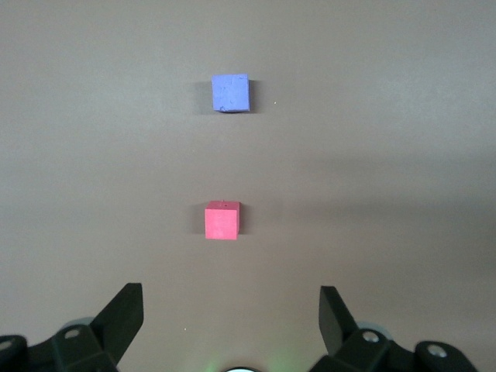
Is the width of the red-pink cube at (222,220) under 47 mm?
no
Going from the red-pink cube at (222,220) to the purple-blue cube at (232,93), what are the camera-frame left/right, up/down and forward/back distances? In mm, please. Count right and up and forward as positive.
20, 223, -50
Would you say the purple-blue cube at (232,93) is wider than 200 mm?
no
